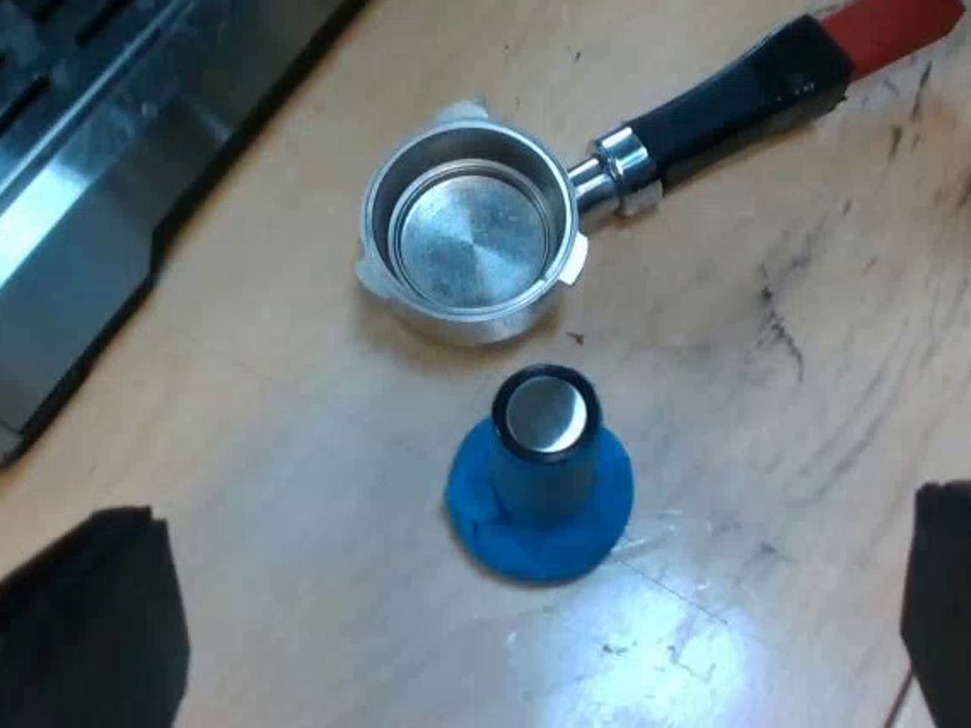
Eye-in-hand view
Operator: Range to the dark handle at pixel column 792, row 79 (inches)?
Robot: 12.5 inches
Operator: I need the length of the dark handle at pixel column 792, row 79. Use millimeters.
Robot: 69 millimeters
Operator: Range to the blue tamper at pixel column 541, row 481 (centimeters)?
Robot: 22.9 centimeters
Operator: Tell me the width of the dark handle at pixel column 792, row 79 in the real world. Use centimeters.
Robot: 2.5 centimeters
